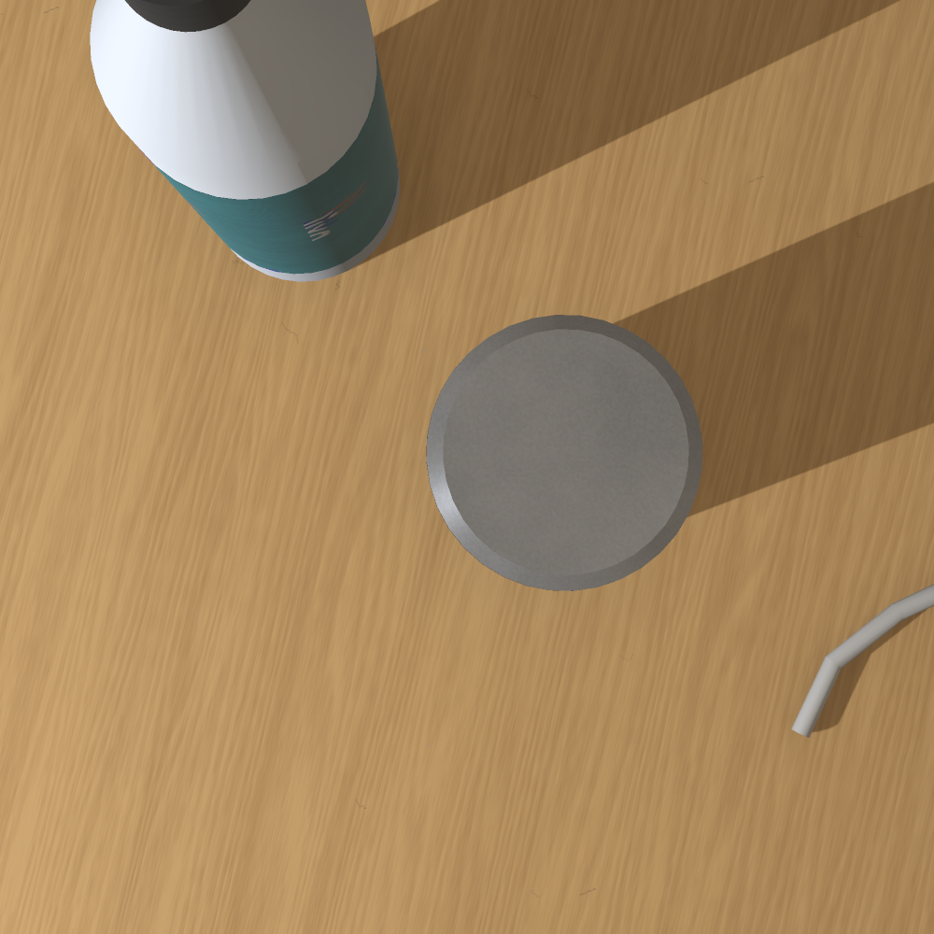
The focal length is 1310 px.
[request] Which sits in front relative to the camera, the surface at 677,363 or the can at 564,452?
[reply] The can at 564,452
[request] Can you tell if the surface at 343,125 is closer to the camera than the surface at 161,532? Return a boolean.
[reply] True
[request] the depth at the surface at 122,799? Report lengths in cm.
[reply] Around 42.6 centimetres
